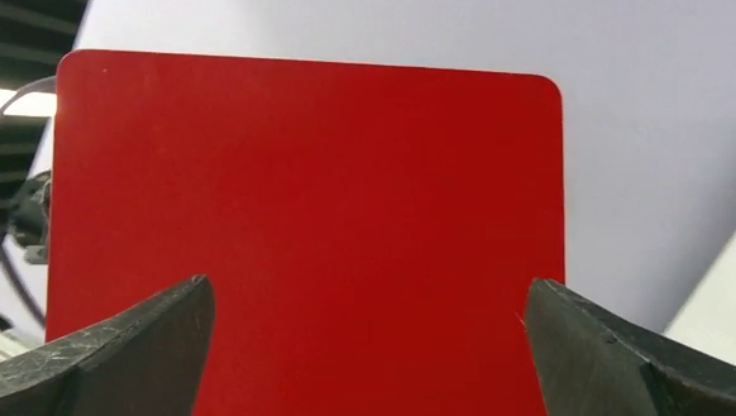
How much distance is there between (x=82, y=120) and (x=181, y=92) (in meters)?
0.048

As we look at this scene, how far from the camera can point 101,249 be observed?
0.870ft

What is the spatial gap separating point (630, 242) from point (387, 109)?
1.868 ft

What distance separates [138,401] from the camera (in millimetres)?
101

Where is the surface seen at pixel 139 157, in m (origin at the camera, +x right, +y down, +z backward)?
(-0.110, -0.024, -0.268)

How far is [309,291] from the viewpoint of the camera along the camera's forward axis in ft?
0.938

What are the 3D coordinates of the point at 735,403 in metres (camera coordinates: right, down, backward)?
(0.043, 0.023, -0.063)

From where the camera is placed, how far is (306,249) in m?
0.287

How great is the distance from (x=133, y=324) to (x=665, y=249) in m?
0.773

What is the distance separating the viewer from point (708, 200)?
2.344ft

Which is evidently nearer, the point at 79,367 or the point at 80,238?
the point at 79,367

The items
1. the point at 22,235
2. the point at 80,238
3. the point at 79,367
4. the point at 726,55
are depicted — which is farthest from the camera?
the point at 726,55

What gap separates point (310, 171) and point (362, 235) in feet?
0.143

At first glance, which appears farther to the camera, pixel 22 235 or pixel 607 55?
pixel 607 55

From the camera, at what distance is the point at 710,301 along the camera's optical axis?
653mm

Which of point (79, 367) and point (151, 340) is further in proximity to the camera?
point (151, 340)

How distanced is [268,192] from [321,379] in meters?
0.100

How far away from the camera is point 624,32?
0.701 m

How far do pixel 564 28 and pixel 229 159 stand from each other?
1.910ft

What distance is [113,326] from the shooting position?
0.339ft

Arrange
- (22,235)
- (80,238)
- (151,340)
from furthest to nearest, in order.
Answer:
(22,235), (80,238), (151,340)

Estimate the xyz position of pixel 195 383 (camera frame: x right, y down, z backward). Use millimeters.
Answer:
(-42, 42, -132)

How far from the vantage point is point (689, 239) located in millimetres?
726
